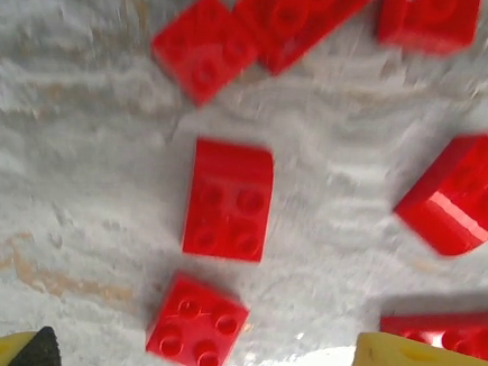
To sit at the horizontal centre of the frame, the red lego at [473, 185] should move left.
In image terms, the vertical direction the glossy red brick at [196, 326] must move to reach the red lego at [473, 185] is up.
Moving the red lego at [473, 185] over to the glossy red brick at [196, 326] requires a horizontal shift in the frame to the left.
